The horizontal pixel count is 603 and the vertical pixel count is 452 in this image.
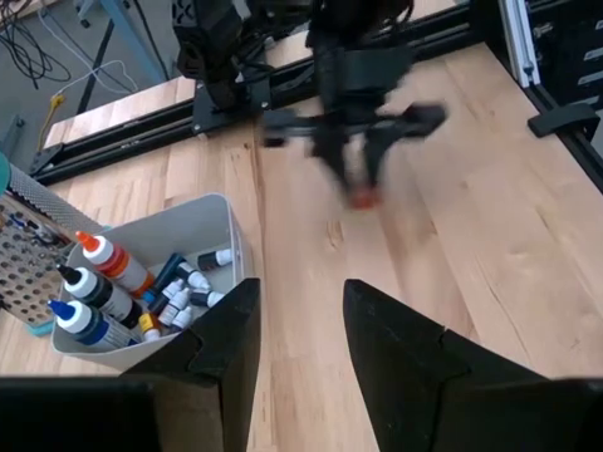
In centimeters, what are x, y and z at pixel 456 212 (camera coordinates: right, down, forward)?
(15.7, -1.3, 43.1)

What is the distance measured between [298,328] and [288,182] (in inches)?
7.70

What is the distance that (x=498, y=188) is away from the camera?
0.43m

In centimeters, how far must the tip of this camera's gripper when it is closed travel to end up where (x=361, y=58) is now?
29.8

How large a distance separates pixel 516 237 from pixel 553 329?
9.1 centimetres

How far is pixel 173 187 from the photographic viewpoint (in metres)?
0.57

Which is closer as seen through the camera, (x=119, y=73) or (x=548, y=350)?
(x=548, y=350)

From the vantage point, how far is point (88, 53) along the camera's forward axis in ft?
10.08

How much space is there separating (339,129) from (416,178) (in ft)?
0.45

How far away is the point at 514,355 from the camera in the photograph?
13.43 inches

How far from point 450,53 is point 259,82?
0.27m

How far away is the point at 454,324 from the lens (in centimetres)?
36.7

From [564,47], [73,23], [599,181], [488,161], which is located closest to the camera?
[599,181]

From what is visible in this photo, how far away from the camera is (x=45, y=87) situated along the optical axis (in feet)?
9.77

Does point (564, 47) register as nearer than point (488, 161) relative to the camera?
No

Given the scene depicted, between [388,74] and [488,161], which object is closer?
[388,74]

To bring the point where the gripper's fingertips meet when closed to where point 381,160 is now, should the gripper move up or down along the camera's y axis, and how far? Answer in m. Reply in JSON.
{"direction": "up", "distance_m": 0.084}

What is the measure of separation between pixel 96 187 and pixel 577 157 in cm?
63.5

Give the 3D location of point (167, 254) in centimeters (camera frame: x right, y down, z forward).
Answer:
(-16.1, 3.4, 47.5)

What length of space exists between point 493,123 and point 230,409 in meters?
0.50

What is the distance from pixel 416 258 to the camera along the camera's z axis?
0.41 m

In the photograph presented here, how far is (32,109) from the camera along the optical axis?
282.5cm

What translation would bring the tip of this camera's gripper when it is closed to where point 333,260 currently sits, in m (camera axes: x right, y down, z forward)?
(0.032, 0.017, 0.326)

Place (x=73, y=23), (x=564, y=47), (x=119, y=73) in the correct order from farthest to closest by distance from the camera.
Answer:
(x=73, y=23), (x=119, y=73), (x=564, y=47)

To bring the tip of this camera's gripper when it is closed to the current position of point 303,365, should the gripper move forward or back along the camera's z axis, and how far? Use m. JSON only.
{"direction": "forward", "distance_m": 0.269}

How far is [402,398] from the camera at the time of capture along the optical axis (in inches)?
2.85

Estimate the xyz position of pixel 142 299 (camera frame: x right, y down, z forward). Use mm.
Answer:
(-186, 86, 460)
